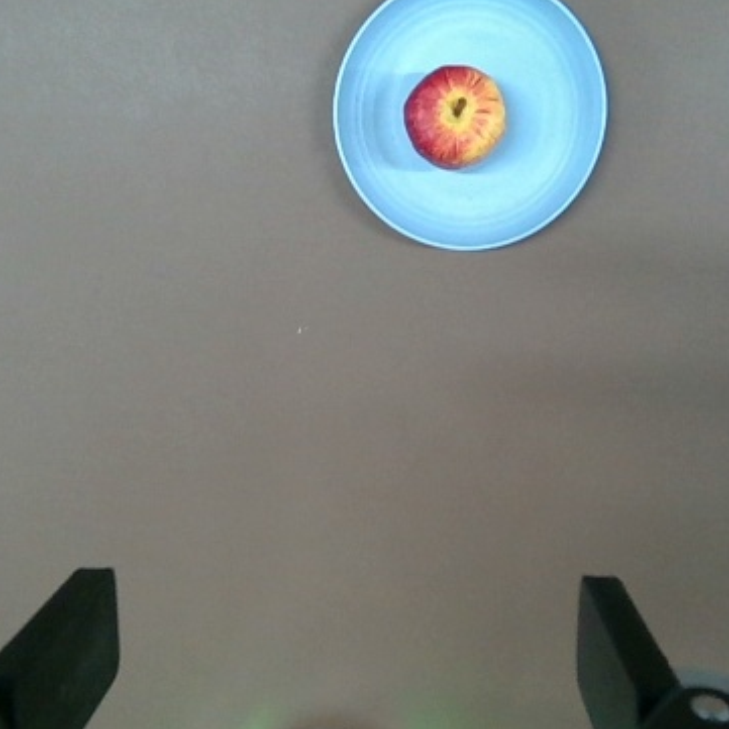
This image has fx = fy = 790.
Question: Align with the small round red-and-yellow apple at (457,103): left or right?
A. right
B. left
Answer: A

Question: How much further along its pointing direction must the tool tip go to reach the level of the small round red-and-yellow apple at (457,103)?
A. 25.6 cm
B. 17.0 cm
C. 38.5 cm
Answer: C

